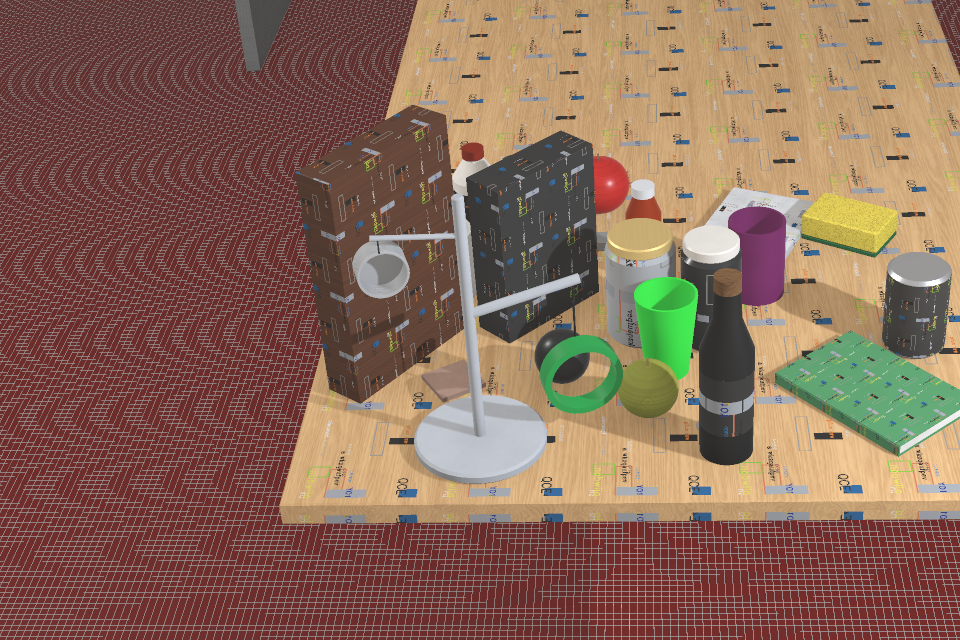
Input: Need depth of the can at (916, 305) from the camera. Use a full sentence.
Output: The range from the camera to the can at (916, 305) is 1.90 m.
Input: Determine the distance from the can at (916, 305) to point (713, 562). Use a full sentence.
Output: Going straight from the can at (916, 305) to point (713, 562) covers 1.10 m.
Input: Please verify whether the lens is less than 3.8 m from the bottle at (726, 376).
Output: yes
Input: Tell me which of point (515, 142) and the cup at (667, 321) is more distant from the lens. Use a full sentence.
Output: Of point (515, 142) and the cup at (667, 321), the more distant from the viewpoint is point (515, 142).
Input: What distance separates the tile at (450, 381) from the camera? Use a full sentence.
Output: In this image, the depth of the tile at (450, 381) is roughly 1.97 m.
